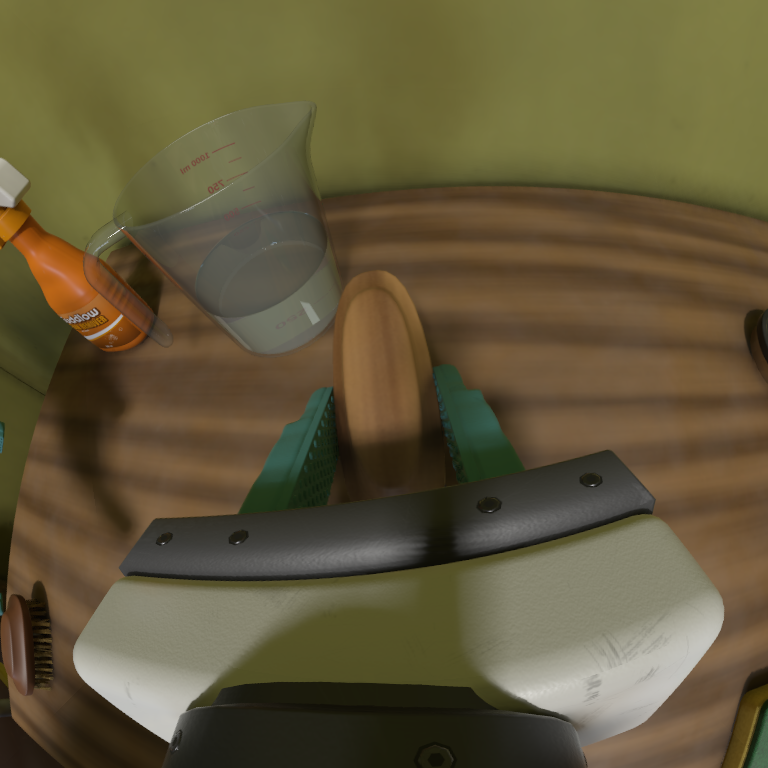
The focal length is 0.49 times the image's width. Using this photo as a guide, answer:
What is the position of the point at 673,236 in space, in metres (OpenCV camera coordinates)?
(0.277, -0.141, 0.270)

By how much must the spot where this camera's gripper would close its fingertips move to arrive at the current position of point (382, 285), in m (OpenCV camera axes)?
(-0.002, -0.060, 0.014)

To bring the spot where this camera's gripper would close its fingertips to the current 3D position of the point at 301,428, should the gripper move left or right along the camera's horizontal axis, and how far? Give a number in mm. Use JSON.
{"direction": "left", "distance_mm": 33}

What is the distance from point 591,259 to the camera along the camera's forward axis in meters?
0.270

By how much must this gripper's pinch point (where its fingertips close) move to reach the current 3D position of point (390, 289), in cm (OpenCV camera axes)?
(0.2, -5.7, 1.2)

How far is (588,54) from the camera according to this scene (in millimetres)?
192

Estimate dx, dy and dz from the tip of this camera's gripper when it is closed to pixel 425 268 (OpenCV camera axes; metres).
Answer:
(0.031, -0.098, 0.103)

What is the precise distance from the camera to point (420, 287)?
281 millimetres

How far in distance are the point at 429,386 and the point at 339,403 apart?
4.2cm

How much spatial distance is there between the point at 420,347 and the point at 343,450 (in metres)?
0.060

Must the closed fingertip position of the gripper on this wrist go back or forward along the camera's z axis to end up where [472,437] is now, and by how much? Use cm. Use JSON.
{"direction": "back", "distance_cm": 7.6}

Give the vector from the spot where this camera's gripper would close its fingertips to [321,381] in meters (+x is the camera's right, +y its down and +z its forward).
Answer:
(-0.045, -0.009, 0.073)

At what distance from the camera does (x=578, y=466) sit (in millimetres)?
68

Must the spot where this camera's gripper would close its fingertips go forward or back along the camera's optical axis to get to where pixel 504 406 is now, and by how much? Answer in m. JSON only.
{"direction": "forward", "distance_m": 0.044}

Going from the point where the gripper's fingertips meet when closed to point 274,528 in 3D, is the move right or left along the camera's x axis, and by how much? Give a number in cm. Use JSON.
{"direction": "left", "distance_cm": 2.4}

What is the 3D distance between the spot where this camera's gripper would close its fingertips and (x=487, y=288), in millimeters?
139

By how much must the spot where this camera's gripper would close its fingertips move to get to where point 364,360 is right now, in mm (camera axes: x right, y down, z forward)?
(-10, -18, -17)

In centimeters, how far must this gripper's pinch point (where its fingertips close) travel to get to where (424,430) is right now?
3.6

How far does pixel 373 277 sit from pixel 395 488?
0.117m

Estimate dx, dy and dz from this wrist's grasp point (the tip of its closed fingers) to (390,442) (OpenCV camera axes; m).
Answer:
(0.001, 0.016, -0.036)
